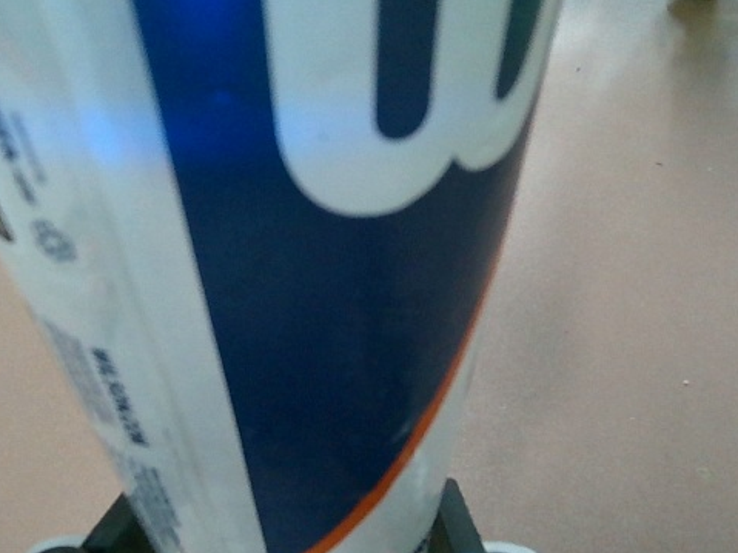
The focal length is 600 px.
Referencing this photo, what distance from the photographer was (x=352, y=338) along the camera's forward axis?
0.234 feet

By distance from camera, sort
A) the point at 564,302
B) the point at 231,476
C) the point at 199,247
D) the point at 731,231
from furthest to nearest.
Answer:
the point at 731,231 > the point at 564,302 > the point at 231,476 > the point at 199,247

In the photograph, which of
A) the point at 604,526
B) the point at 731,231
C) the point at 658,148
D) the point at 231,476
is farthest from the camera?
the point at 658,148

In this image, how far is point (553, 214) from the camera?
320 mm

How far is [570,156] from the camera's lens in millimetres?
363

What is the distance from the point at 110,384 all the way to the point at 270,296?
27 mm

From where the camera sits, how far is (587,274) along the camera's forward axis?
11.26 inches

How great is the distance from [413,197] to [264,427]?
0.036 meters

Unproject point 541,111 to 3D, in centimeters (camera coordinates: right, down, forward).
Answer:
(11.2, -10.8, 40.1)

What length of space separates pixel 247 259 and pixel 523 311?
22.1 centimetres

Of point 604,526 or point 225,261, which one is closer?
point 225,261

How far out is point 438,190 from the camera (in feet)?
0.213

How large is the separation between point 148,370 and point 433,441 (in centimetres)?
4.8

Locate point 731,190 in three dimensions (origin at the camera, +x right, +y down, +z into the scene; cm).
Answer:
(19.7, -4.7, 33.9)

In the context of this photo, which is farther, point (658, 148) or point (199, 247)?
point (658, 148)

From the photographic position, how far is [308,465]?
8.4 centimetres

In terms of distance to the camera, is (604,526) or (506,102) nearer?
(506,102)

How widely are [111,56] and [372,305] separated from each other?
0.122 feet

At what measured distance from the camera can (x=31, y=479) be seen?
20.1cm

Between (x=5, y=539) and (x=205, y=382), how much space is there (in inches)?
6.61

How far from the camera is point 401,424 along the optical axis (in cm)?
8.7

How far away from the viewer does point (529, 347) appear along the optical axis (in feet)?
0.827

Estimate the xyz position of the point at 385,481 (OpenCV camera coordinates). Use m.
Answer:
(0.003, 0.032, 0.093)
